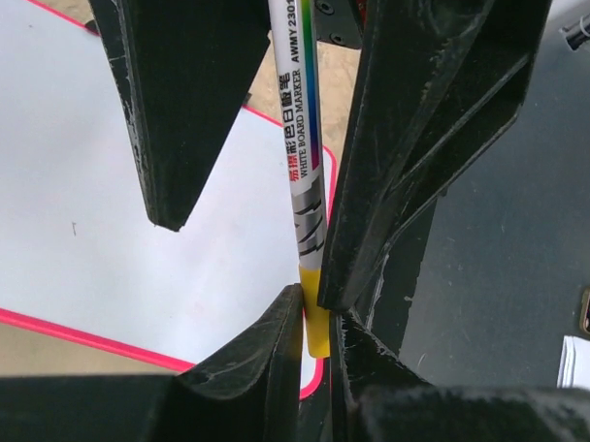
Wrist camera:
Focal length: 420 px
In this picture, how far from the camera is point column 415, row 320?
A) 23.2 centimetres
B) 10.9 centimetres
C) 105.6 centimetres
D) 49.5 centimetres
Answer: D
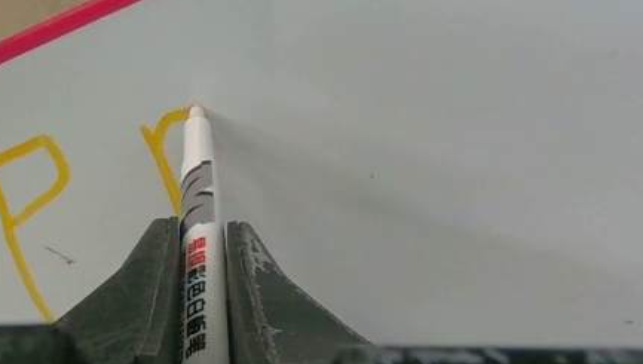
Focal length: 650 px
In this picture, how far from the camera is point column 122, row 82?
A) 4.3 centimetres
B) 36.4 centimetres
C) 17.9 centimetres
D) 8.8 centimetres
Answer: C
